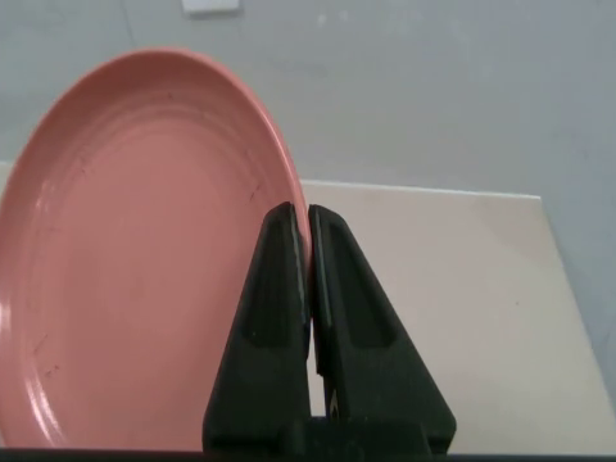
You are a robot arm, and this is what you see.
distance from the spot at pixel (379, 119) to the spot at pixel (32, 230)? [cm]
49.0 centimeters
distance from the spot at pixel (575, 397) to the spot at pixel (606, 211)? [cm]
33.5 centimeters
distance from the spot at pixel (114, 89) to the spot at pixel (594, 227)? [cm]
67.0 centimeters
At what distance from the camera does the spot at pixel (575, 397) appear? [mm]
Roughly 386 millimeters.
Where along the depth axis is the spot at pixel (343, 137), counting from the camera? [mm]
Around 625 millimeters.
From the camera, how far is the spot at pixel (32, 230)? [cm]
About 20.2 centimeters from the camera.
